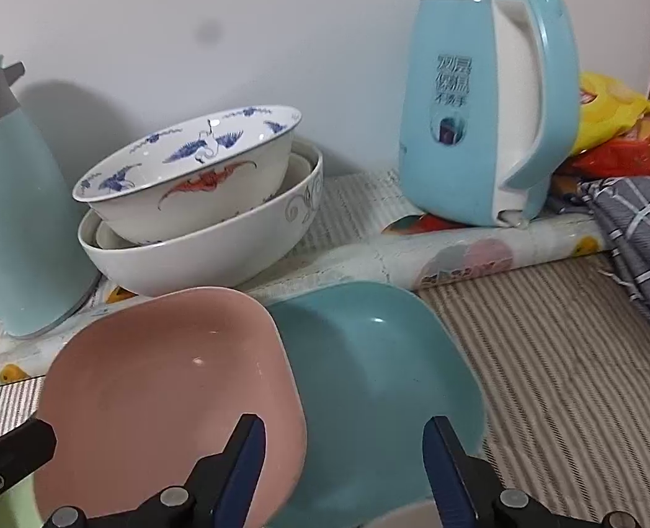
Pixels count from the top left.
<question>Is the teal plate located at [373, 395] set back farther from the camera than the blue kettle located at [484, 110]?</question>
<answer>no</answer>
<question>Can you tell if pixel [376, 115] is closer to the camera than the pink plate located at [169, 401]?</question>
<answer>no</answer>
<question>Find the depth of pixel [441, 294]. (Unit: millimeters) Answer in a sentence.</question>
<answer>Measured from the camera, pixel [441, 294] is 269 mm away.</answer>
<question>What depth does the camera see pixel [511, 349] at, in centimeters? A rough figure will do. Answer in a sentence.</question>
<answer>The range from the camera to pixel [511, 349] is 23 cm.</answer>
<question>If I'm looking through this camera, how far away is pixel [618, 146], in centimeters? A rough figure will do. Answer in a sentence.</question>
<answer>Pixel [618, 146] appears at a camera distance of 32 cm.</answer>
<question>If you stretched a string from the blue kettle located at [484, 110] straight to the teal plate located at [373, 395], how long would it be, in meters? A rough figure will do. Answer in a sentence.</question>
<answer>The segment joining the blue kettle located at [484, 110] and the teal plate located at [373, 395] has a length of 0.22 m.</answer>
